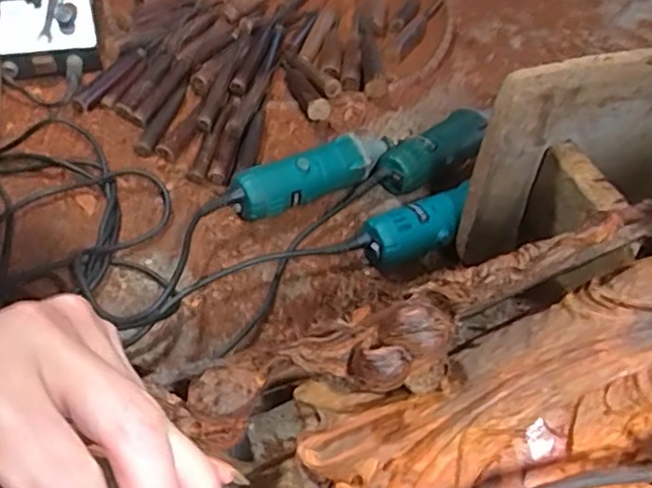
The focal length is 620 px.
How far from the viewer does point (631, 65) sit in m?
0.479

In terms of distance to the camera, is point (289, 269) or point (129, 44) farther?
point (129, 44)

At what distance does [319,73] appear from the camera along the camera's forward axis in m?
0.758

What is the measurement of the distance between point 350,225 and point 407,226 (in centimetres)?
8.1

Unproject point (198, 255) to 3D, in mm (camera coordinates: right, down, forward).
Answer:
(-127, 12, 617)

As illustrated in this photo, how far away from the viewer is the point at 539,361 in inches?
10.67

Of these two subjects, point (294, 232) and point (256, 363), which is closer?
point (256, 363)

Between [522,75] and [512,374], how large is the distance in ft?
0.919

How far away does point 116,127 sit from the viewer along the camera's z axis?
721 millimetres

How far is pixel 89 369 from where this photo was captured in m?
0.188

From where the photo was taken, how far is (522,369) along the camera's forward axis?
10.75 inches

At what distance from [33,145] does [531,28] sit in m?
0.736

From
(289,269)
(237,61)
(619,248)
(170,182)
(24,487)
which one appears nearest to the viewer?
(24,487)

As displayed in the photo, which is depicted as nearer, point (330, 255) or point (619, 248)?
point (619, 248)

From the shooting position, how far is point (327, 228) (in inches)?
25.52

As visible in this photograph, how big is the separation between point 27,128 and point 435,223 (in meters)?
0.473

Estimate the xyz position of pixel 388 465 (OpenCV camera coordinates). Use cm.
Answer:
(2.8, 9.7, 27.3)

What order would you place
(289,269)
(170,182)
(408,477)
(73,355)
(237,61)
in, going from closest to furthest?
(73,355), (408,477), (289,269), (170,182), (237,61)

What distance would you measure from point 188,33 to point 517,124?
1.656ft

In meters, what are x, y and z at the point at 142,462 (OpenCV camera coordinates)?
(-0.053, 0.063, 0.180)

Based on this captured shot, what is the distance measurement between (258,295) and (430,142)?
25.6cm

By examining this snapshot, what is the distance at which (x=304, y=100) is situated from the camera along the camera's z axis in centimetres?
74.2

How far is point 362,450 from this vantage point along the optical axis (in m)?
0.281
